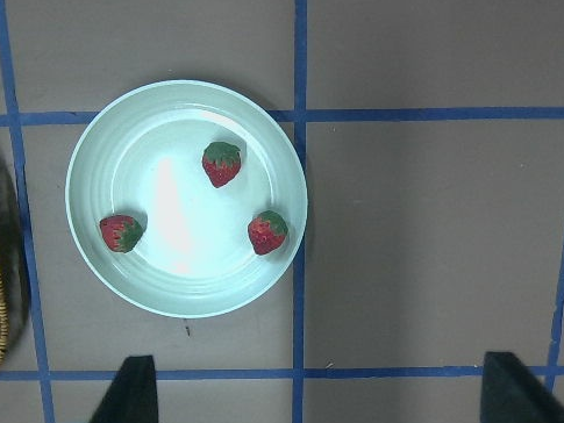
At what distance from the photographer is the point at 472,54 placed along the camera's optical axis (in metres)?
0.450

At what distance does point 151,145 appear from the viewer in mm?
458

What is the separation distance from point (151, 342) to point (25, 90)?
0.807ft

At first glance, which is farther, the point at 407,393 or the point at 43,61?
the point at 407,393

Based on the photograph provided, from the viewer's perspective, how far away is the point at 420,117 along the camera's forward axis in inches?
18.13

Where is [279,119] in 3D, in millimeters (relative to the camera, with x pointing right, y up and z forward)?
(-2, 77, 461)

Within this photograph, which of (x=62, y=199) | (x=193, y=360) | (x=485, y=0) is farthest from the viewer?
(x=193, y=360)

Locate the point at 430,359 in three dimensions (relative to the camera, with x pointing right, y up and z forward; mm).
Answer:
(140, -140, 508)

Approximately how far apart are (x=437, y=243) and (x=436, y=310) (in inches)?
2.54

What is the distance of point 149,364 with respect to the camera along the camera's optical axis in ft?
0.450

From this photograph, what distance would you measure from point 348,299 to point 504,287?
14.2cm

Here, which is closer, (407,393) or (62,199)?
(62,199)

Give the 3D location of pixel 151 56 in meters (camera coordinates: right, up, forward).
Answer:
(-0.106, 0.127, 0.449)

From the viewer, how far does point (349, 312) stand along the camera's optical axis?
497mm

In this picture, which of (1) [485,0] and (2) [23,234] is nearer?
(1) [485,0]

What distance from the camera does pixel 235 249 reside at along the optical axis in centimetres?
47.6

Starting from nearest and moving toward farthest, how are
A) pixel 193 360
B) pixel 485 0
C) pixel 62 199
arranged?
pixel 485 0 < pixel 62 199 < pixel 193 360

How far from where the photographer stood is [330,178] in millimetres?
471

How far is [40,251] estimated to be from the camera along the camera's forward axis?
19.03 inches

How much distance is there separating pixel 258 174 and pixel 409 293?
175 millimetres

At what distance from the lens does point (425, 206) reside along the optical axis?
0.476 m

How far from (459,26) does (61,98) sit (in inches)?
13.08

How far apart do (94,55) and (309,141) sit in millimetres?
190
